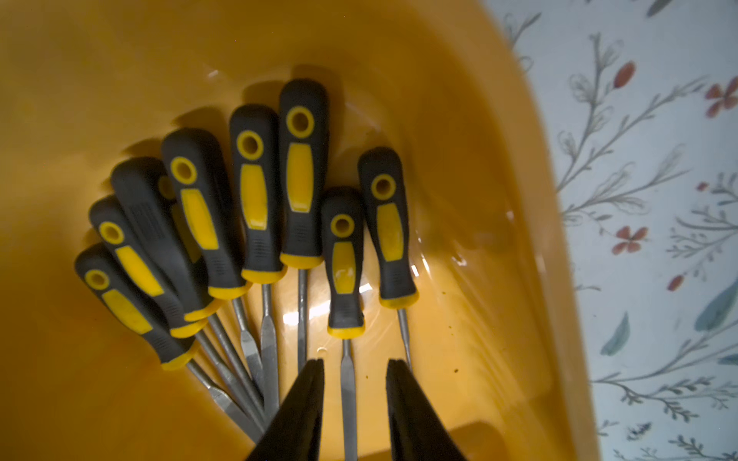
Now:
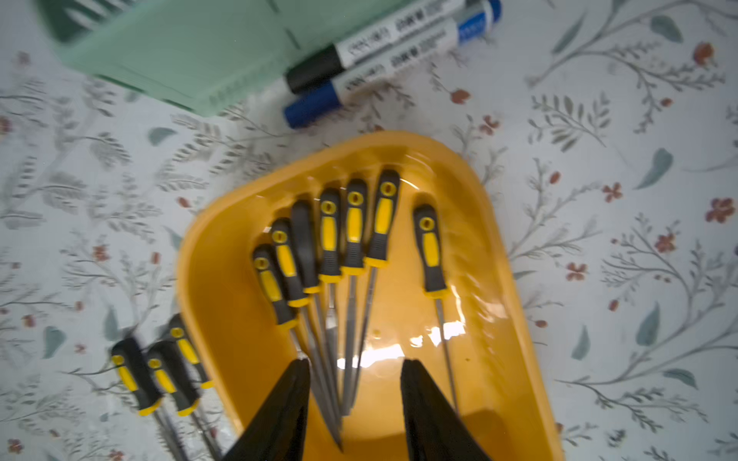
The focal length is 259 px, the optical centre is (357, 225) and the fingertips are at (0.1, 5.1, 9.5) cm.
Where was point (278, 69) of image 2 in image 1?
out of view
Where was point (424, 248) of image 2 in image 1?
[379, 233]
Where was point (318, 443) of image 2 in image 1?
out of view
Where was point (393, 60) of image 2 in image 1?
out of view
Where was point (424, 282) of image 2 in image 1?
[380, 285]
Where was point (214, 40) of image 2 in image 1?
out of view
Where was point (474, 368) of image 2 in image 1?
[465, 379]
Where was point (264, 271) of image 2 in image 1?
[107, 291]
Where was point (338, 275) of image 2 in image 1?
[239, 286]
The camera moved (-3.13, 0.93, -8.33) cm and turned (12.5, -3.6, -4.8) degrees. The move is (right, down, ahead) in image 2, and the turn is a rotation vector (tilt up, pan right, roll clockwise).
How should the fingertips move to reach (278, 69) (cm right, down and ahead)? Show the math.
Match in image 1: out of view, so can't triangulate
Depth by eye ≈ 17.1 cm
Right of the camera ≈ -5.2 cm
Down from the camera ≈ -9.7 cm
Offset = (right, down, depth) - fingertips = (-5.2, -9.7, 17.1) - (0.1, 5.1, 9.5) = (-5.3, -14.8, 7.6) cm
Between the fingers? no
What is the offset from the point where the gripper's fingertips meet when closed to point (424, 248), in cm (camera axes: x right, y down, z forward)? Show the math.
Match in image 1: (379, 233)
Lens distortion: small
With the camera's turn undone = (379, 233) rotated by (-12.5, 3.6, 4.8) degrees = (393, 294)
Parallax in y = 294 - 248 = 46 px
Pixels from centre = 294 - 225 = 69 px
Depth = (focal length * move down - pixels from centre * move ahead) / parallax = (259 * 0.93 - 69 * (-8.33)) / 46 = (240.87 - (-574.77)) / 46 = 815.64 / 46 = 17.7 cm
Right of the camera ≈ 4.6 cm
Down from the camera ≈ 1.4 cm
Offset = (right, down, depth) - fingertips = (4.6, 1.4, 17.7) - (0.1, 5.1, 9.5) = (4.5, -3.7, 8.2) cm
Between the fingers? no
